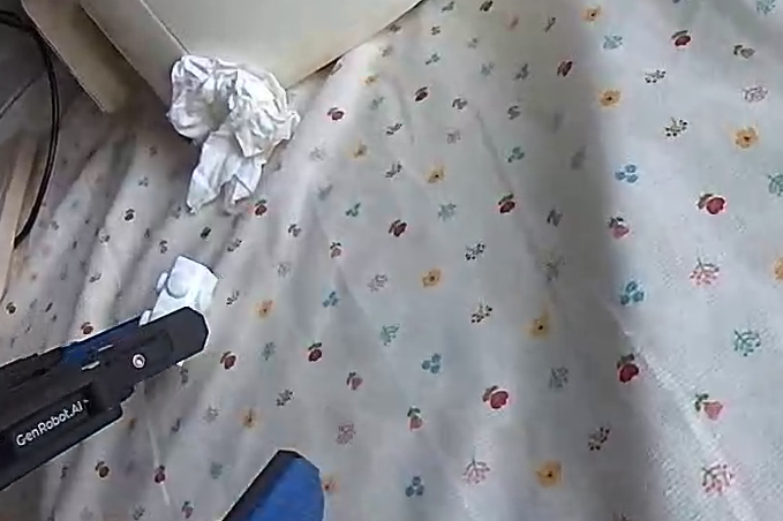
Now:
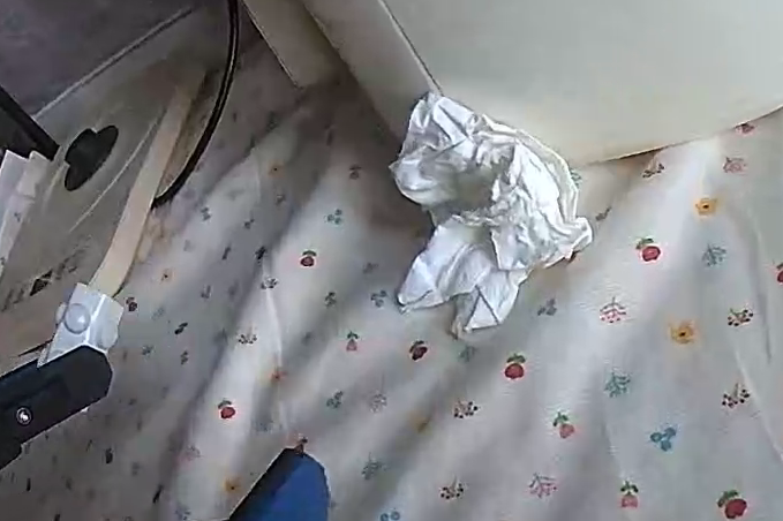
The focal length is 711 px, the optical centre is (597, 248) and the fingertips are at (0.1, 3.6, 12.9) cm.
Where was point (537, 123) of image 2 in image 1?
[254, 58]
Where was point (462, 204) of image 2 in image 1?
[216, 126]
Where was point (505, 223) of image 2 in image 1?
[241, 123]
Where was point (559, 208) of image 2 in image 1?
[275, 105]
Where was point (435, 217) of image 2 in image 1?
[202, 143]
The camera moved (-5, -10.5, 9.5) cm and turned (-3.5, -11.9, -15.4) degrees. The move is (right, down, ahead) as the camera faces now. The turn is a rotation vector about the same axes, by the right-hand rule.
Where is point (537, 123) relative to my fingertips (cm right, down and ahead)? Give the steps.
In image 1: (254, 58)
Lens distortion: too large to triangulate
Depth by eye ≈ 23.7 cm
Right of the camera = (x - centre x) × depth / focal length = (537 - 597) × 23.7 / 711 = -2.0 cm
Down from the camera = (y - centre y) × depth / focal length = (123 - 248) × 23.7 / 711 = -4.2 cm
Offset = (right, down, depth) - fingertips = (-2.0, -4.2, 23.7) - (0.1, 3.6, 12.9) = (-2.1, -7.8, 10.8) cm
Between the fingers? no
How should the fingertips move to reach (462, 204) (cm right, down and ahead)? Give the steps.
In image 1: (216, 126)
Lens distortion: too large to triangulate
Depth by eye ≈ 24.7 cm
Right of the camera = (x - centre x) × depth / focal length = (462 - 597) × 24.7 / 711 = -4.7 cm
Down from the camera = (y - centre y) × depth / focal length = (204 - 248) × 24.7 / 711 = -1.5 cm
Offset = (right, down, depth) - fingertips = (-4.7, -1.5, 24.7) - (0.1, 3.6, 12.9) = (-4.8, -5.1, 11.8) cm
Between the fingers? no
